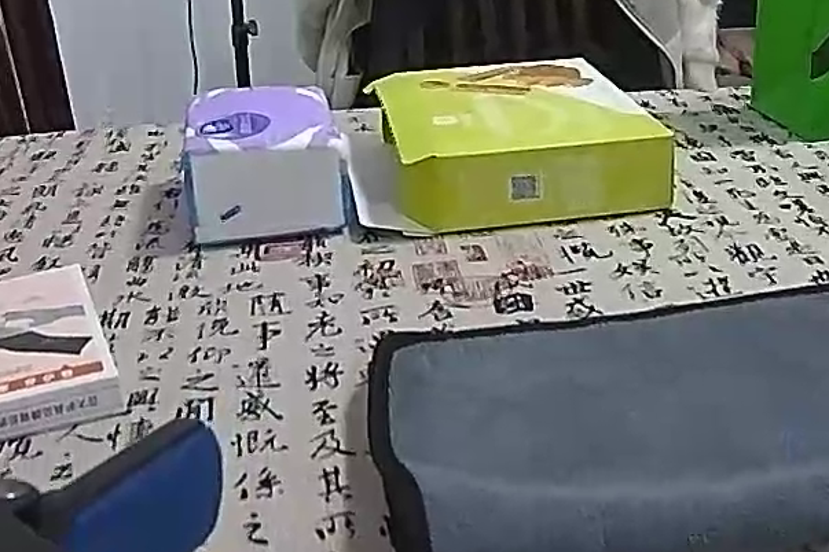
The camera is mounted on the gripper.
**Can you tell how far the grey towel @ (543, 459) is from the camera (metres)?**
0.38 m or so.

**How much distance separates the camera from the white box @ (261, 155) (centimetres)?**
Its depth is about 60 cm.

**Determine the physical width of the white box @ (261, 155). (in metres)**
Probably around 0.10 m.

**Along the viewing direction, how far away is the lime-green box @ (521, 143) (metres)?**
Roughly 0.63 m from the viewpoint.

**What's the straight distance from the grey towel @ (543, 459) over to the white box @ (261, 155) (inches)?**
The distance is about 12 in.

